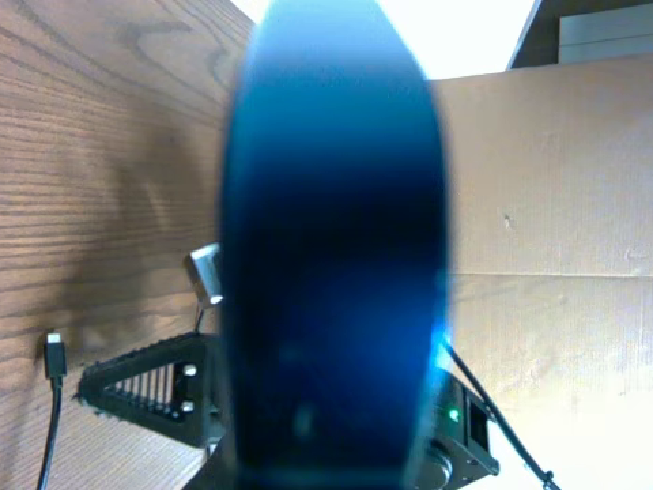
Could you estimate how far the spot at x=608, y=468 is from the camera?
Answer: Approximately 0.882 meters.
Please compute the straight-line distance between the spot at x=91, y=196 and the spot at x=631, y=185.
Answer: approx 0.882 meters
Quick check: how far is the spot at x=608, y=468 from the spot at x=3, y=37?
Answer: The distance is about 1.124 meters.
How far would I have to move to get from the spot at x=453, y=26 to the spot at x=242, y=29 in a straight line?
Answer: The distance is about 0.351 meters.
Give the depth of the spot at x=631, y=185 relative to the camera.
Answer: Roughly 0.818 meters from the viewpoint.
